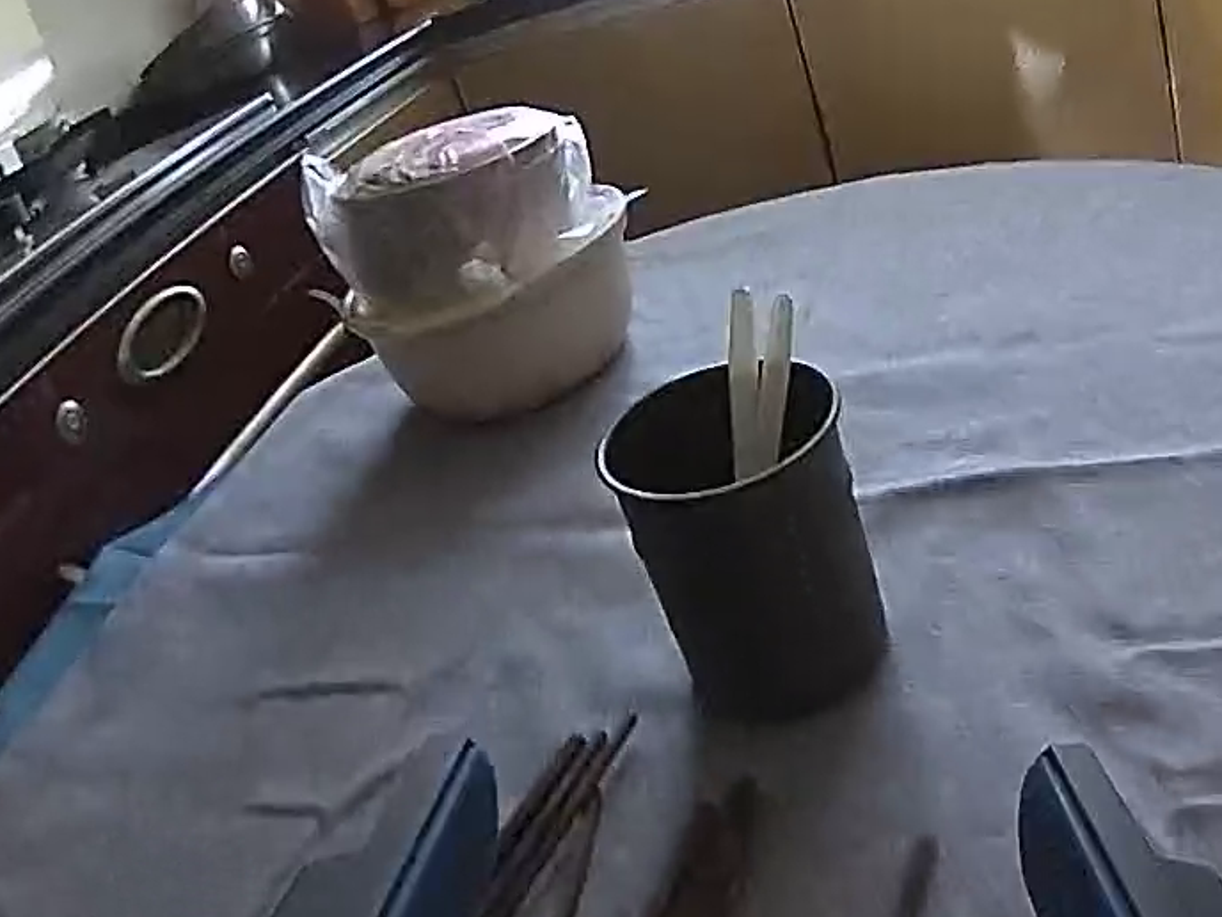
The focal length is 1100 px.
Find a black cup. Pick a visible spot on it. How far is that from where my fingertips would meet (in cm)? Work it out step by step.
Where the fingertips would meet: at (756, 770), depth ≈ 12.9 cm
Black cup: at (762, 567), depth ≈ 34.1 cm
Forward = object depth - fingertip depth = 34.1 - 12.9 = 21.2 cm
Right of the fingertips ≈ 0.4 cm
Down from the fingertips ≈ -0.6 cm
Distance = sqrt(forward^2 + right^2 + down^2) = sqrt(21.2^2 + 0.4^2 + (-0.6)^2) = 21.2 cm
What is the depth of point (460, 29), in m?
1.226
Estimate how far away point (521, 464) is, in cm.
58.0
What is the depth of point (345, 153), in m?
1.015
